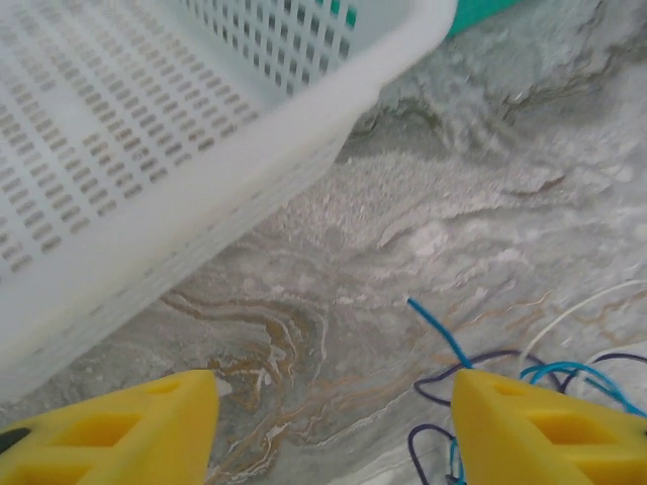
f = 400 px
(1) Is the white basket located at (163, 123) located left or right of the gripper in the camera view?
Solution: Left.
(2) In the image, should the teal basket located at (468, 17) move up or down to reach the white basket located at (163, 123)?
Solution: Down.
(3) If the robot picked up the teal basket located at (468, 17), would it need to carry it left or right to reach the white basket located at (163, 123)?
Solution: Left.
